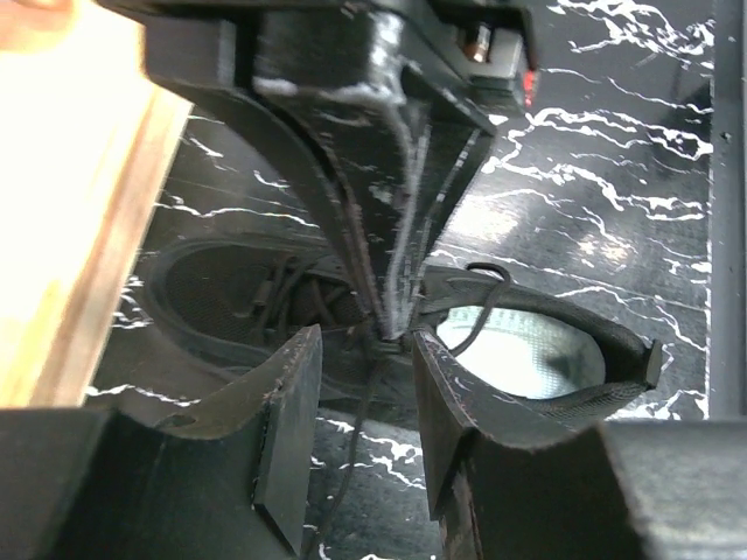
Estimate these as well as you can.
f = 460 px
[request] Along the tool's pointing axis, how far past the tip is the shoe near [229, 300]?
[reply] 6.4 cm.
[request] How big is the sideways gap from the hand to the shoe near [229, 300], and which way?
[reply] Left 7.4 cm.
